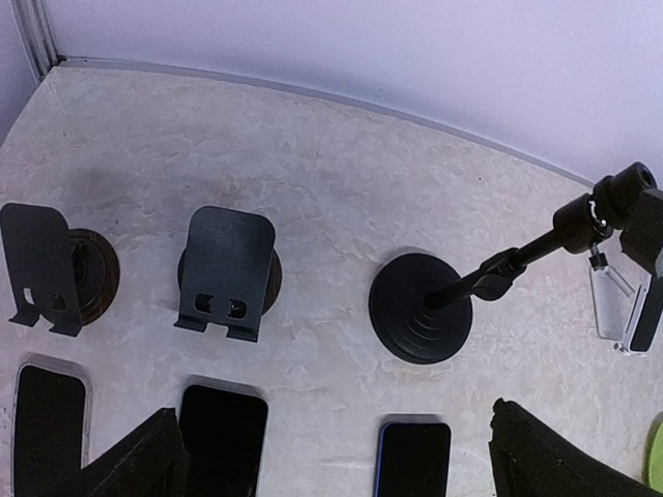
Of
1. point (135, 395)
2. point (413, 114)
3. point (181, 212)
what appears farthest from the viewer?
point (413, 114)

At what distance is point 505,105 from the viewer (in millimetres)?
458

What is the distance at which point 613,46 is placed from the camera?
324 mm

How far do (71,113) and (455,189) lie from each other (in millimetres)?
482

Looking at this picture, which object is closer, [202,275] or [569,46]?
[202,275]

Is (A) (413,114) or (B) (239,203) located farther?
(A) (413,114)

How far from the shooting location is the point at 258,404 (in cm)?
27.3

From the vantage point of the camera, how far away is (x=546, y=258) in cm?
43.9

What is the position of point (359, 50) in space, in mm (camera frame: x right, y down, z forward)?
(34, -245, 405)

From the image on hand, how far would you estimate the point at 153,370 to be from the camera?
269 millimetres

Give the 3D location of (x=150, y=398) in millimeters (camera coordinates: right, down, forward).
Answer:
(-150, 123, 259)

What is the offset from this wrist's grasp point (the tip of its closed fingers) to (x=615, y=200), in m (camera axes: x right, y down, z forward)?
(0.132, -0.074, 0.041)

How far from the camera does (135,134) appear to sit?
0.351 m

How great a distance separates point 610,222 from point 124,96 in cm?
47.6

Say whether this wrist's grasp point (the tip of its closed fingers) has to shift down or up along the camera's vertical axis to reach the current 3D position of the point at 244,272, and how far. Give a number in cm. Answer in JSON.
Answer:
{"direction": "up", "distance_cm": 3.2}

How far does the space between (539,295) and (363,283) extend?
9.43 inches

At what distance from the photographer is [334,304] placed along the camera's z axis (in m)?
0.336

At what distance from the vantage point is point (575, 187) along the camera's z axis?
0.529 m

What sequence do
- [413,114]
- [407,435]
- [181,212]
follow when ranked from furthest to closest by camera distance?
1. [413,114]
2. [181,212]
3. [407,435]

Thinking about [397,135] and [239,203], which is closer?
[239,203]

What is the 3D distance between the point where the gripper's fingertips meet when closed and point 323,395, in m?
0.219

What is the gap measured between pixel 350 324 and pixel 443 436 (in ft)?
0.460

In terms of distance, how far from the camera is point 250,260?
0.279 m

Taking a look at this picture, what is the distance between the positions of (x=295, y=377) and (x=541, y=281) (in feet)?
1.086

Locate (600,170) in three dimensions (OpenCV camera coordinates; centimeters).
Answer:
(50.3, -14.8, 55.0)

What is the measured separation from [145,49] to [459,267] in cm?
48.7

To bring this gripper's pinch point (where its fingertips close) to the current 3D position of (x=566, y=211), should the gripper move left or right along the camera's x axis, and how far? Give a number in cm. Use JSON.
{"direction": "right", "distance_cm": 12.4}
